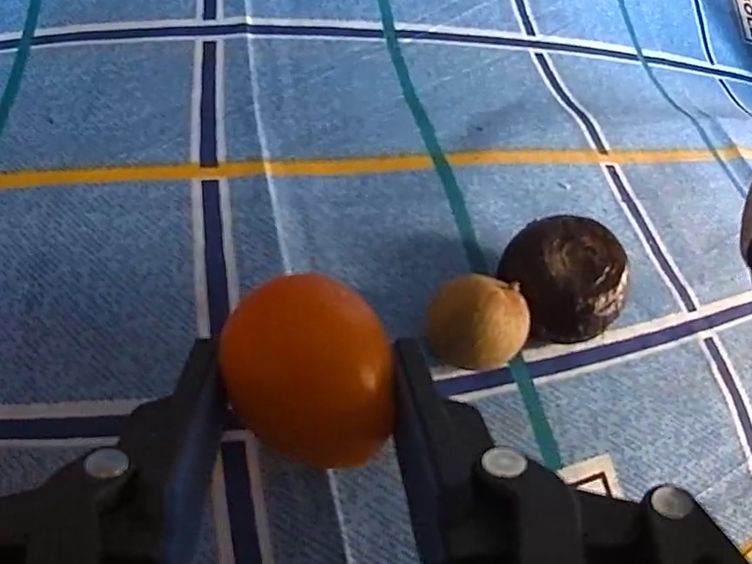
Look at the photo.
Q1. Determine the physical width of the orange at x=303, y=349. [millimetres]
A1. It measures about 32 mm.

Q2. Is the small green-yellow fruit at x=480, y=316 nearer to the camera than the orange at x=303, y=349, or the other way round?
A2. Pretty sure it's the orange.

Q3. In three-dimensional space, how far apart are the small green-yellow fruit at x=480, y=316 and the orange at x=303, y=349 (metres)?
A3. I get 0.051 m.

